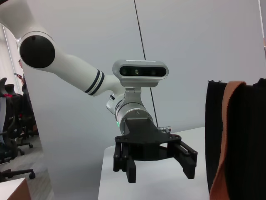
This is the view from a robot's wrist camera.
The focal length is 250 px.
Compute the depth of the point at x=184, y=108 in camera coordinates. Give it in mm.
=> Roughly 869 millimetres
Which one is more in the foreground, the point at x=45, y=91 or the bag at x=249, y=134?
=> The bag at x=249, y=134
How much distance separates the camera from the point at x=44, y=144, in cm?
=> Roughly 84.7 centimetres
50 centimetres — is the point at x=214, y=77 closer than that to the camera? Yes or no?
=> No
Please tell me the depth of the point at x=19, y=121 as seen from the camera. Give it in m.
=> Roughly 3.599 metres
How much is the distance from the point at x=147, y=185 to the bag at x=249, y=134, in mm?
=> Roughly 270 millimetres
